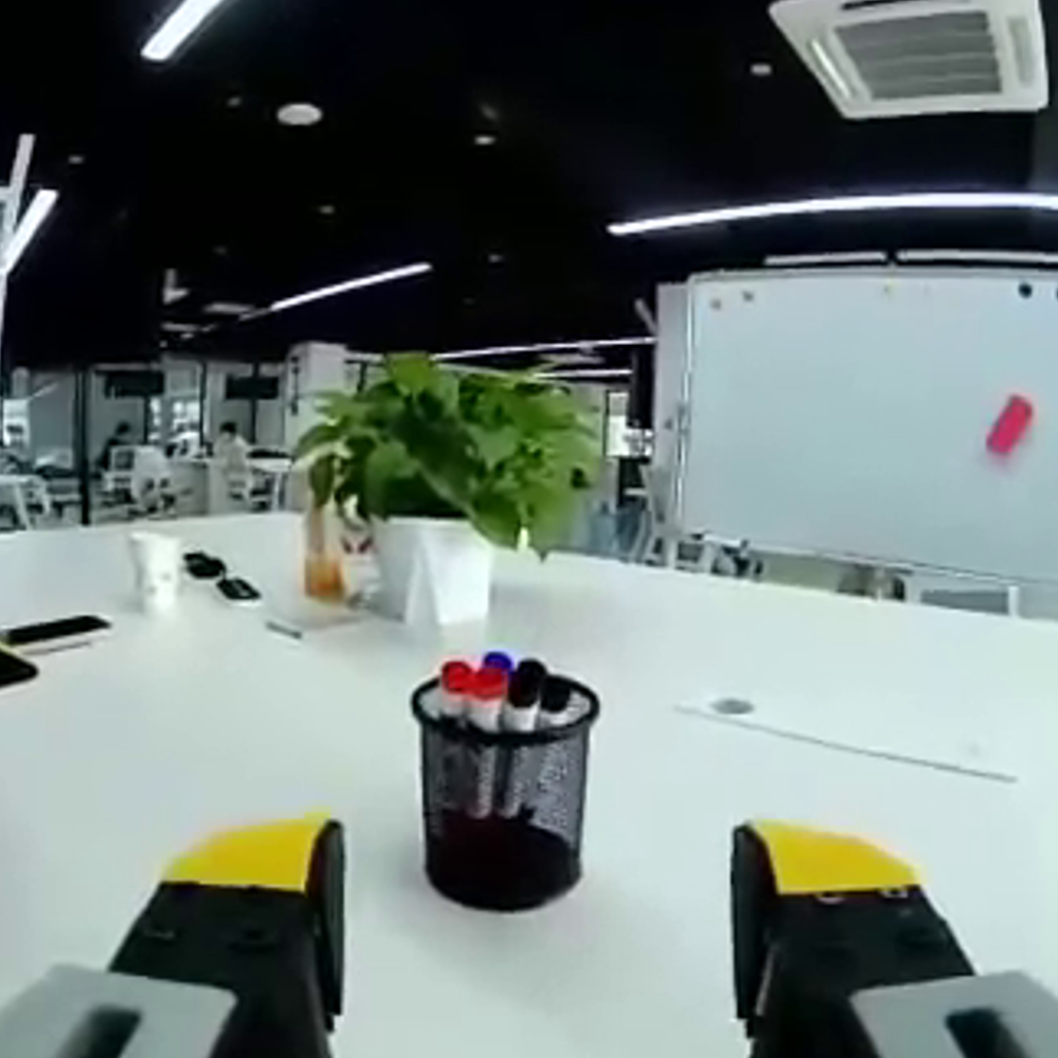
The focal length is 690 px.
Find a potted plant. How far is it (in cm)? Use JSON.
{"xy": [456, 463], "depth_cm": 75.8}
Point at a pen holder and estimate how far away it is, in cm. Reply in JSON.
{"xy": [502, 797], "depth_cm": 28.9}
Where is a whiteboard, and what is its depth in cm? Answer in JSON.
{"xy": [843, 397], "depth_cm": 125.5}
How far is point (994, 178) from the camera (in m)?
2.717
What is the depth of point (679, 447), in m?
1.500
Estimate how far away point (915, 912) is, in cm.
7.1
